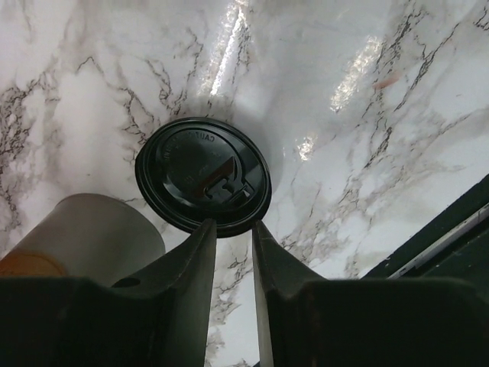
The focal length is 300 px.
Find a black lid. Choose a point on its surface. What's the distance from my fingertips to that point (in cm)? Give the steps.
Where the fingertips would meet: at (233, 224), depth ≈ 14.9 cm
Black lid: at (202, 176), depth ≈ 21.0 cm
Forward = object depth − fingertip depth = 21.0 − 14.9 = 6.1 cm
Right of the fingertips ≈ -2.4 cm
Down from the fingertips ≈ -2.6 cm
Straight-line distance = √(forward² + right² + down²) = √(6.1² + (-2.4)² + (-2.6)²) = 7.1 cm
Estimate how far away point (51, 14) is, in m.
0.167
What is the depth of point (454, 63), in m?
0.153
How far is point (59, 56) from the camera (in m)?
0.182
